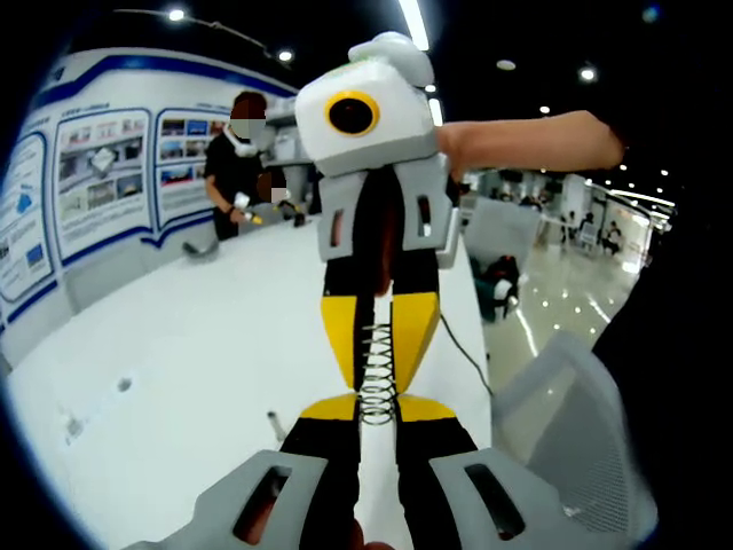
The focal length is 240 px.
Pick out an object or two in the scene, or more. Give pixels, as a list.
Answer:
- spring (377,367)

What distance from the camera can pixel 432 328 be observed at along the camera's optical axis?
10.9 centimetres

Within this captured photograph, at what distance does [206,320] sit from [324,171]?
1.673ft

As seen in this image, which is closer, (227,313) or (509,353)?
(227,313)

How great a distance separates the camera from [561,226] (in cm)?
409.6

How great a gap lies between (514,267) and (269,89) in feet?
10.572

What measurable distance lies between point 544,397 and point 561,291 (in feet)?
10.790

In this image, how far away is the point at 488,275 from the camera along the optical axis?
1.027 metres

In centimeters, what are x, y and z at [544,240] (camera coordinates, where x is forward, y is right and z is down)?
(430.4, 382.4, -88.6)

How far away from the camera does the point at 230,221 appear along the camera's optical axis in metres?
1.201

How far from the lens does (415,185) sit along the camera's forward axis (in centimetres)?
12.8

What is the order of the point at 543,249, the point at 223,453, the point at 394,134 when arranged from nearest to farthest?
the point at 394,134, the point at 223,453, the point at 543,249

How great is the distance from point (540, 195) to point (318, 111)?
6.325 metres

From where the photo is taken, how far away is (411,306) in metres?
0.108

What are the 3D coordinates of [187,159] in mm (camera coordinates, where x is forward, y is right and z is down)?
(1567, -1691, -1114)

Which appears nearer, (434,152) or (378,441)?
(434,152)

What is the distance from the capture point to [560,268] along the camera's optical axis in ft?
10.698

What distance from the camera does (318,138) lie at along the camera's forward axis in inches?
4.50
